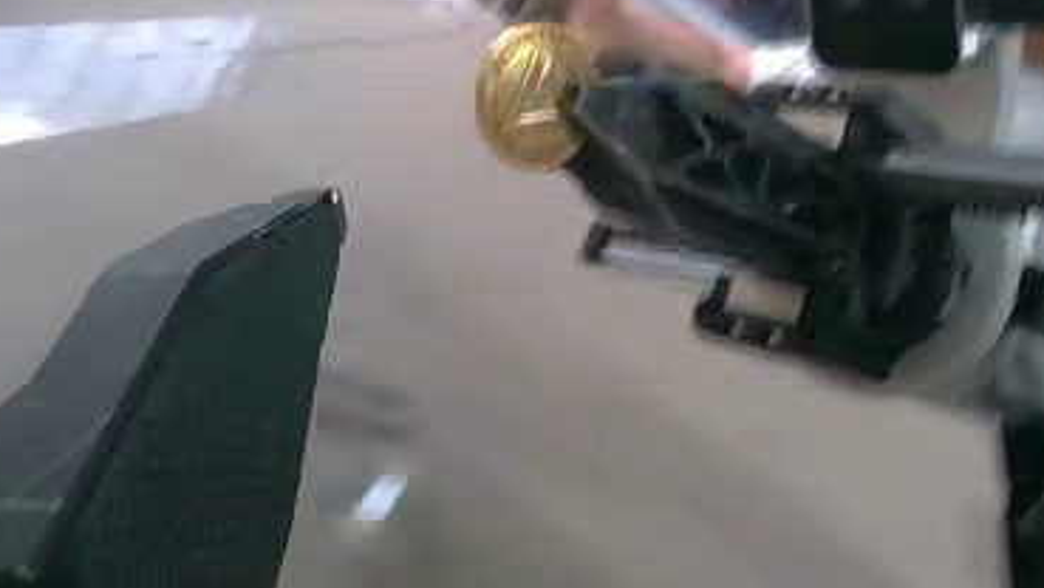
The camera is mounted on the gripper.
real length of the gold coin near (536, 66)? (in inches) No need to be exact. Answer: approximately 1 in
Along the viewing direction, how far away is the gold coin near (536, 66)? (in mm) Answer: approximately 193 mm
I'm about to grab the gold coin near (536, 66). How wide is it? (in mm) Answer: approximately 17 mm
